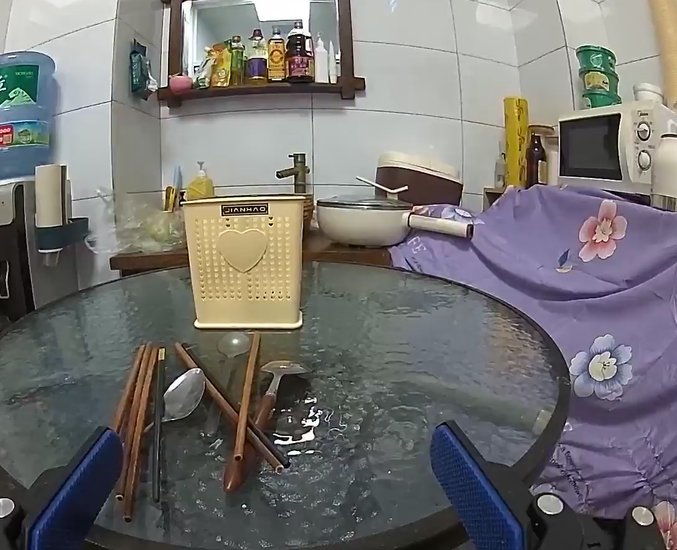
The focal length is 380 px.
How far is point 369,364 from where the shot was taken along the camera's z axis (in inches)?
14.73

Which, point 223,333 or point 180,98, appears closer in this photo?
point 223,333

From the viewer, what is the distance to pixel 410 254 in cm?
102.1

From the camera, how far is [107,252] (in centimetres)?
95.7

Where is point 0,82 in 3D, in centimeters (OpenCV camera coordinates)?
(-86.7, -57.3, 63.0)

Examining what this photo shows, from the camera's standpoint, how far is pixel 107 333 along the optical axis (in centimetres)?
41.6

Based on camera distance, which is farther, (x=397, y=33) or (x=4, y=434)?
(x=397, y=33)

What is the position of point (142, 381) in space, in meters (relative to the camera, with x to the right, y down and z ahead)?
(-0.168, 0.091, 0.290)

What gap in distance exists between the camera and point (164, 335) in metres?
0.421

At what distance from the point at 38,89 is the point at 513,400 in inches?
49.39

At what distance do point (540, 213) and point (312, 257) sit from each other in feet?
2.281

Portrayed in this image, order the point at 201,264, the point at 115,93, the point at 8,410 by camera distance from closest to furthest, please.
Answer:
the point at 8,410, the point at 201,264, the point at 115,93

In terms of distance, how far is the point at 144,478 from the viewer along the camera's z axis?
0.617ft

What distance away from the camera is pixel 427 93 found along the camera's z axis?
1369mm

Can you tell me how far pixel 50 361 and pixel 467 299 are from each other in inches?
23.71

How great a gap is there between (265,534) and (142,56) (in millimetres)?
1352

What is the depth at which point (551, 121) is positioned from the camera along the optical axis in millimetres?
1199

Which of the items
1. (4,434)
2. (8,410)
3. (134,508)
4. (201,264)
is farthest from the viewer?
(201,264)

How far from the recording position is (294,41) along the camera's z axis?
46.73 inches

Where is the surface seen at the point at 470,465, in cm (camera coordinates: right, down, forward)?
(3.6, 4.7, 8.6)

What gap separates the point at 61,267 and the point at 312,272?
76.9cm

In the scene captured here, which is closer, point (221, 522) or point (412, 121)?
point (221, 522)

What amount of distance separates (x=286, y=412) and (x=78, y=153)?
1097 mm
